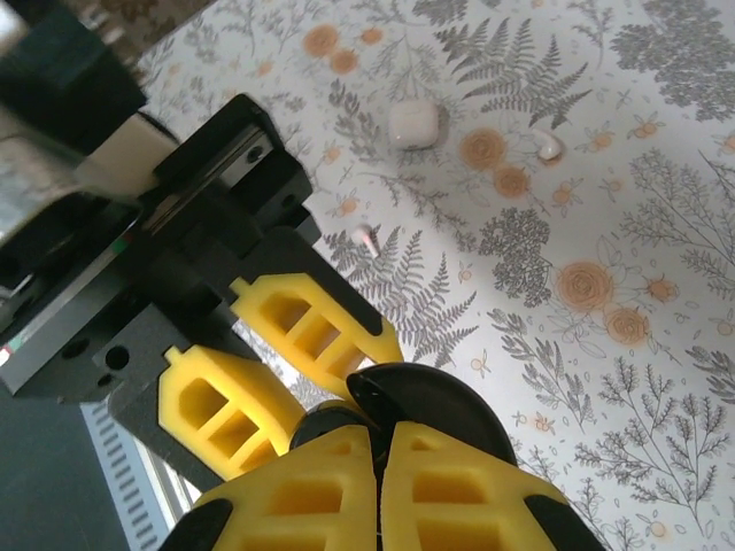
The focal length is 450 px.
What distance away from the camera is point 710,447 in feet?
1.005

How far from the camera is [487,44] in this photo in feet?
1.393

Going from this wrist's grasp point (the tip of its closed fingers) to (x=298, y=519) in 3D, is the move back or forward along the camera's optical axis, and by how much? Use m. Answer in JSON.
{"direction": "back", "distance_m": 0.035}

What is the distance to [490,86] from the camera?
1.354ft

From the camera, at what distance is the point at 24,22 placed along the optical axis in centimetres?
6.1

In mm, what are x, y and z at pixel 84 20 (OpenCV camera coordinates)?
(-40, -36, 62)

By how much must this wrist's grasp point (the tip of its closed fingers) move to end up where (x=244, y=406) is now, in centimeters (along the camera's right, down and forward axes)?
(-3.3, -0.2, 1.9)

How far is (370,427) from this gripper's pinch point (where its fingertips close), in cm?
0.8

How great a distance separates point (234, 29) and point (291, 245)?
0.496m

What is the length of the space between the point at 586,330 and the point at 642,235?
0.088 m

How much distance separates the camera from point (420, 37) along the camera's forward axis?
44.4 centimetres

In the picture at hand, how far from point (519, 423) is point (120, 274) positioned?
308 mm

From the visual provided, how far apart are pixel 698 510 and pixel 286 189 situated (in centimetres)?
34.7

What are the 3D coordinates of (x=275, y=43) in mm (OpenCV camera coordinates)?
(-105, -254, 487)

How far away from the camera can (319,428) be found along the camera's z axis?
0.104 meters

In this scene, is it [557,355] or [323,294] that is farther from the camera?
[557,355]

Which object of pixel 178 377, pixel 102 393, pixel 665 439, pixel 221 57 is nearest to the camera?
pixel 178 377

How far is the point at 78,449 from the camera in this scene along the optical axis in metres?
0.422

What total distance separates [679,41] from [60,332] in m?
0.487

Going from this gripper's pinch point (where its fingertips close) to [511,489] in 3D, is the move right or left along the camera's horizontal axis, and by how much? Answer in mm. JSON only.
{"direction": "right", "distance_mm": 19}

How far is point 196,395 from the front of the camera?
0.113 meters

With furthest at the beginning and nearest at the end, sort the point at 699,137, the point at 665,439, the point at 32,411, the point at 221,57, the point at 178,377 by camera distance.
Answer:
1. the point at 221,57
2. the point at 32,411
3. the point at 699,137
4. the point at 665,439
5. the point at 178,377

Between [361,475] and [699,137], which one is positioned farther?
[699,137]

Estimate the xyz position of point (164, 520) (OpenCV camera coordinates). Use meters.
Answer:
(-0.178, 0.212, 0.384)

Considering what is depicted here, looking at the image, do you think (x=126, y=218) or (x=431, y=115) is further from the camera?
(x=431, y=115)

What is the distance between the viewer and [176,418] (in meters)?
0.108

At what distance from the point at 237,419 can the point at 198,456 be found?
0.012 metres
